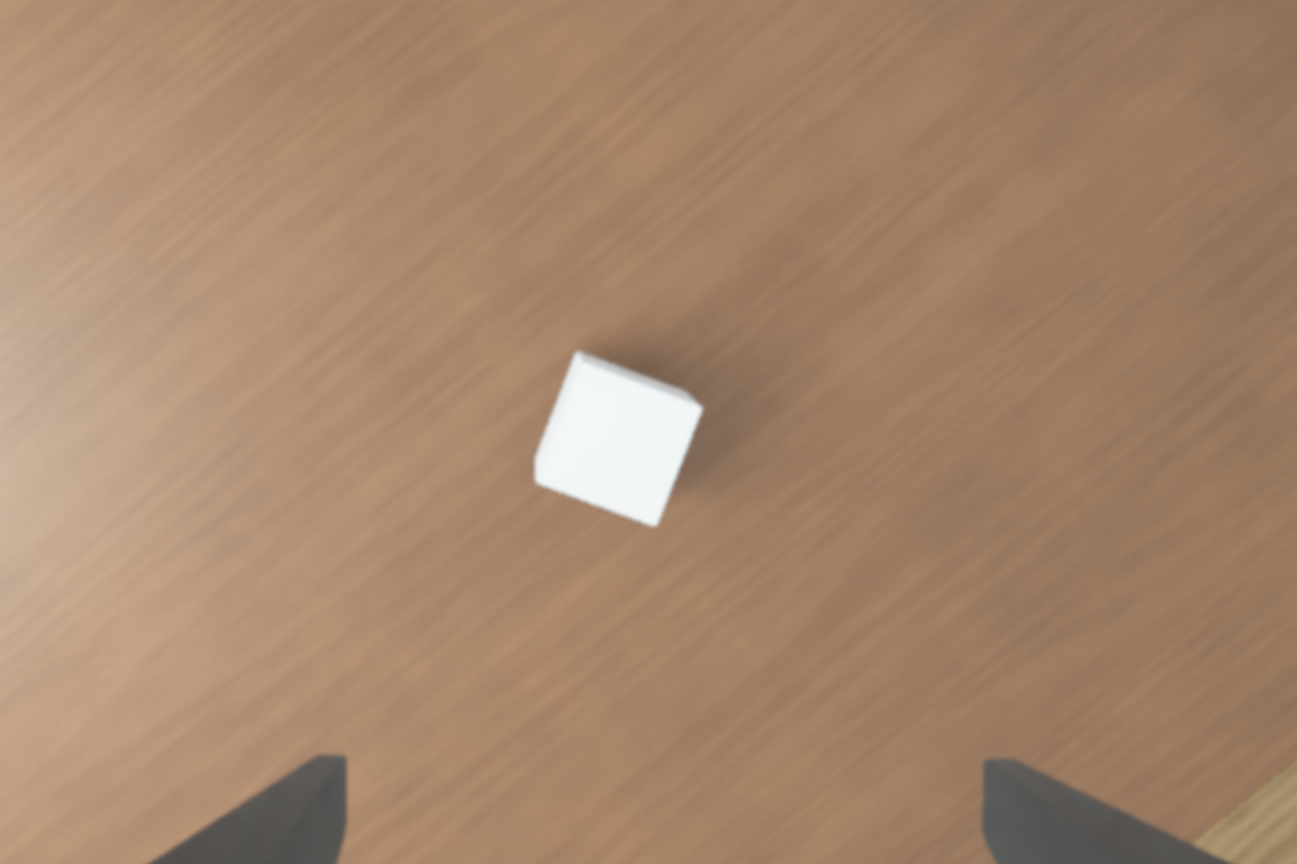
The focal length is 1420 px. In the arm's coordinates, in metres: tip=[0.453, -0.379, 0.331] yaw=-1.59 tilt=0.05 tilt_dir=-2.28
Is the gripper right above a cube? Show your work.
Cube: pixel (615, 437)
Where the gripper would land: (569, 418)
Gap right in the picture ≈ 0.014 m
Gap up in the picture ≈ -0.006 m
Picture right, in the arm's axes = (cos(yaw), sin(yaw)) = (cos(-1.59), sin(-1.59)) = (-0.019, -1.000)
Picture up, in the arm's axes = (-sin(yaw), cos(yaw)) = (1.000, -0.019)
Move = gap right · picture right + gap up · picture up = 0.014 · (-0.019, -1.000) + (-0.006) · (1.000, -0.019) = (-0.006, -0.014) m
New position = tip + move = (0.453, -0.379) + (-0.006, -0.014) = (0.447, -0.393) m
Length of the move = √((-0.006)² + (-0.014)²) = 0.015 m
Lined up (within 0.02 m)? 0.015 < 0.02, so yes
